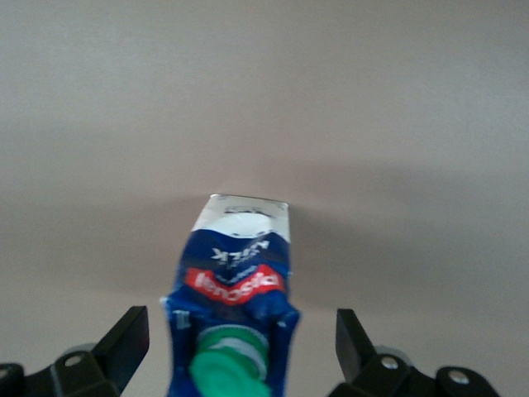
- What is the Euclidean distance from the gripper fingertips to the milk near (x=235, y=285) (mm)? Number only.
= 19
